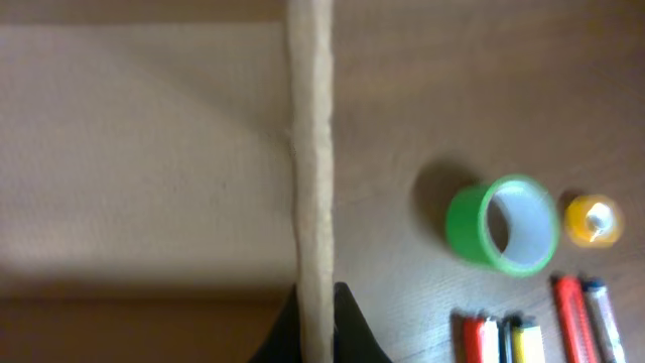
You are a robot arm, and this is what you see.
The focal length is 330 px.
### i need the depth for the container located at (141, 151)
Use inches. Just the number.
5.9

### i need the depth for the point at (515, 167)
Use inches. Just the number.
15.0

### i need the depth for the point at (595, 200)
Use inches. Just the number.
14.9

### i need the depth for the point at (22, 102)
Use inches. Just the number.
5.8

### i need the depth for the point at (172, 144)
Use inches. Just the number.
5.9

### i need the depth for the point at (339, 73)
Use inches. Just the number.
13.6

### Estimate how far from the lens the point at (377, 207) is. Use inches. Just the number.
12.9

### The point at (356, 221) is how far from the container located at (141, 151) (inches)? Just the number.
8.3

